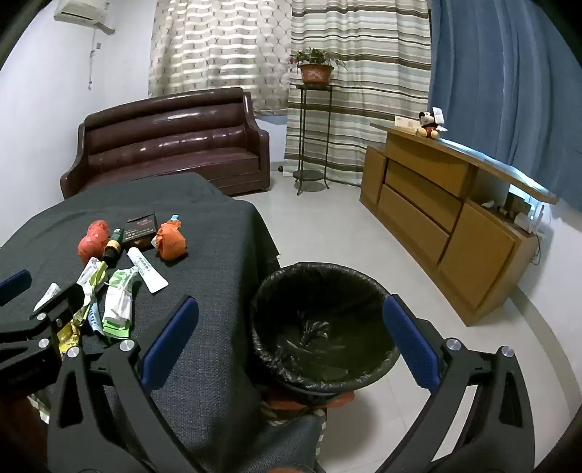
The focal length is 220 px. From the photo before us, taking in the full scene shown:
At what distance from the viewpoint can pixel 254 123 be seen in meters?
1.787

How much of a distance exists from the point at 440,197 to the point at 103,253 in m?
1.116

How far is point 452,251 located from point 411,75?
4.589 feet

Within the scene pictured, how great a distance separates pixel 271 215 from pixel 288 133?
985 millimetres

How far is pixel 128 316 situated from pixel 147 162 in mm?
1942

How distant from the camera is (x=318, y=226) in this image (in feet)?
4.604

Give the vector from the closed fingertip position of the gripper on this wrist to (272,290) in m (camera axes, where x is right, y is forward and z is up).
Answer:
(-0.030, 0.213, -0.047)

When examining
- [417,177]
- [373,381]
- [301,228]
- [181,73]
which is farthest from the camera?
[181,73]

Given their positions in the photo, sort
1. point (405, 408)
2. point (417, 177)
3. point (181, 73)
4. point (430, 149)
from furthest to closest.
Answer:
1. point (181, 73)
2. point (417, 177)
3. point (430, 149)
4. point (405, 408)

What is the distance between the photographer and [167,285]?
0.634 ft

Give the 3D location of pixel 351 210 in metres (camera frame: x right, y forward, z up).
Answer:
(0.440, 1.594, 0.192)

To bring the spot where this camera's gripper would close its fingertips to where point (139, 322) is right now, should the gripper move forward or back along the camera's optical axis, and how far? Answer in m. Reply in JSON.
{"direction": "forward", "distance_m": 0.023}

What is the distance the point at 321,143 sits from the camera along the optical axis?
1830 millimetres

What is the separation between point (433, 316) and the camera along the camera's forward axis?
784 mm

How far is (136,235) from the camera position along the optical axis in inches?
9.21

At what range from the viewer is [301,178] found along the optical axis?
178.3 cm

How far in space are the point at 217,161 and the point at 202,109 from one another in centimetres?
66.5

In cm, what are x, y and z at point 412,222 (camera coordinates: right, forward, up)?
(64.5, 107.8, 7.8)

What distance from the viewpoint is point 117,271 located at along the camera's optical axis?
173 millimetres

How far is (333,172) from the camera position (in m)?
1.944

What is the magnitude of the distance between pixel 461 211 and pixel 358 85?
1.380m

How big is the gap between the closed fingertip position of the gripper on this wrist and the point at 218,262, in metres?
0.125

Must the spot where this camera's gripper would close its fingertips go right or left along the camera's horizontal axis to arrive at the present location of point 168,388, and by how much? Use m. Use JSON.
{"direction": "left", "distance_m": 0.085}

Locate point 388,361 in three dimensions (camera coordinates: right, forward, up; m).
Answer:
(0.121, 0.230, -0.156)

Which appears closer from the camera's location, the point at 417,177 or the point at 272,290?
the point at 272,290

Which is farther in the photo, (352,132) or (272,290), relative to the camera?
(352,132)

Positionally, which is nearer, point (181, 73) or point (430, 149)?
point (430, 149)
